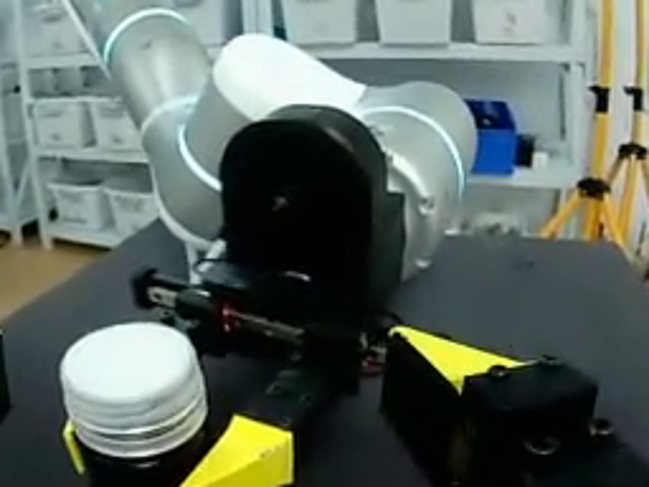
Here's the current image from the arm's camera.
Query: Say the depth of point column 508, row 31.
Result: ~156.5 centimeters
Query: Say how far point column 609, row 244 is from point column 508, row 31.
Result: ~112.2 centimeters
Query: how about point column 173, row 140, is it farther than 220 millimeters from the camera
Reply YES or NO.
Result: YES
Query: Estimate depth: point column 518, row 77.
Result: ~204.8 centimeters
